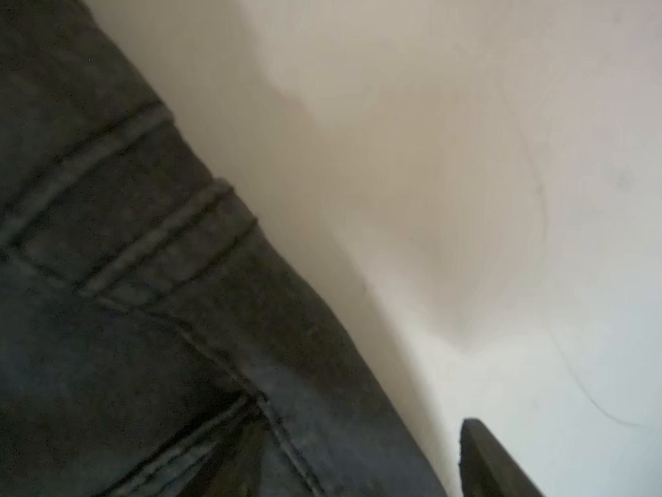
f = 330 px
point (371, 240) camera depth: 9.8 centimetres
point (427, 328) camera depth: 10.7 centimetres
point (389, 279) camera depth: 10.1 centimetres
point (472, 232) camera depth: 10.0 centimetres
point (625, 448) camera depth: 13.0 centimetres
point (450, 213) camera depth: 9.8 centimetres
